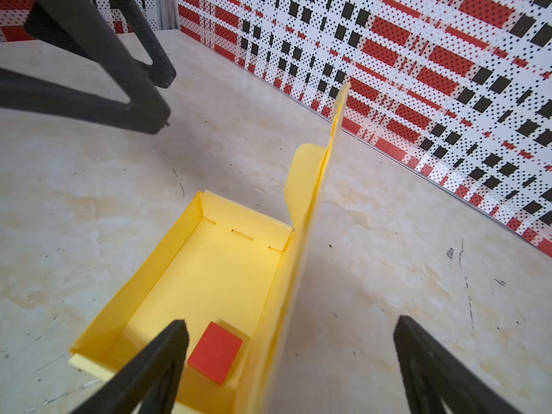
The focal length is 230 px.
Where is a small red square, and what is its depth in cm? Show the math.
Position in the image: (211, 358)
Edges: (198, 342), (232, 363)
Size in the image = sqrt((232 - 198)^2 + (363 - 342)^2) = 40 px
True size ≈ 3.0 cm
Distance = focal length * true size / size in the image = 230 * 3.0 / 40 = 17.2 cm
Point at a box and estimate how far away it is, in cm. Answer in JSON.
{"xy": [220, 272], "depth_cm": 23.0}
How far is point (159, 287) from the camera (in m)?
0.207
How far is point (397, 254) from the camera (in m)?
0.312
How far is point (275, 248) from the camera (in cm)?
26.0
